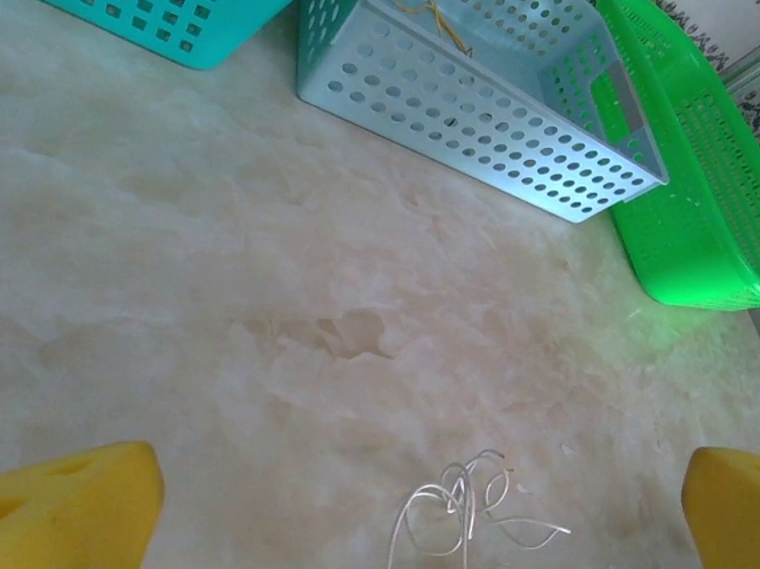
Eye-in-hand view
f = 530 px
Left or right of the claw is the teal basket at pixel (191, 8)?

Left

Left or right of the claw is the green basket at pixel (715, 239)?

Right

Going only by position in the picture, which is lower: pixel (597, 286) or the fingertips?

The fingertips

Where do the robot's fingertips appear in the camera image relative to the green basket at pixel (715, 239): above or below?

Below

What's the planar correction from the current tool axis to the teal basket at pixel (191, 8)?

Left 10.1 centimeters; up 7.9 centimeters

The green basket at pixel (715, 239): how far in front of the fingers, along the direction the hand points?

31.4 centimeters

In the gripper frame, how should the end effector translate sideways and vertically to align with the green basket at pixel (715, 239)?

Right 23.0 centimeters; down 7.8 centimeters

